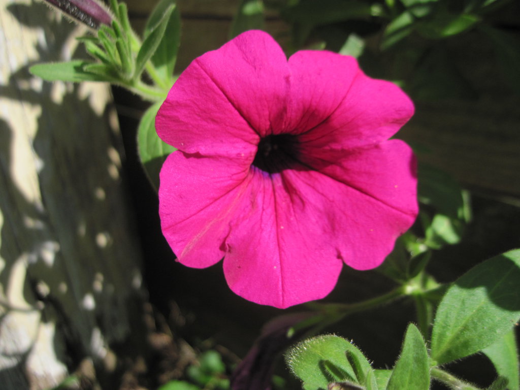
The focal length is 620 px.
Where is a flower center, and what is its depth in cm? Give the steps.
Pixel: (277, 153)
Endpoints: (253, 165), (297, 141)
Span in pixels = sqrt((297 - 253)^2 + (165 - 141)^2) = 50 px
True span ≈ 1.2 cm
Depth = focal length * true span / span in pixels = 620 * 1.2 / 50 = 14.9 cm
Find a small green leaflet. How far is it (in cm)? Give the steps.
Pixel: (152, 145)
Endpoints: (149, 108), (156, 189)
Span in pixels = sqrt((156 - 149)^2 + (189 - 108)^2) = 81 px
True span ≈ 1.9 cm
Depth = focal length * true span / span in pixels = 620 * 1.9 / 81 = 14.5 cm
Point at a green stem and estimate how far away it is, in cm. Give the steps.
Pixel: (352, 308)
Endpoints: (303, 336), (409, 289)
Span in pixels = sqrt((409 - 303)^2 + (336 - 289)^2) = 116 px
True span ≈ 3.2 cm
Depth = focal length * true span / span in pixels = 620 * 3.2 / 116 = 17.1 cm
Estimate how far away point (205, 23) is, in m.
0.208
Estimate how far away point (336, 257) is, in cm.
14.0
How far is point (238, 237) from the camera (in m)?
0.137
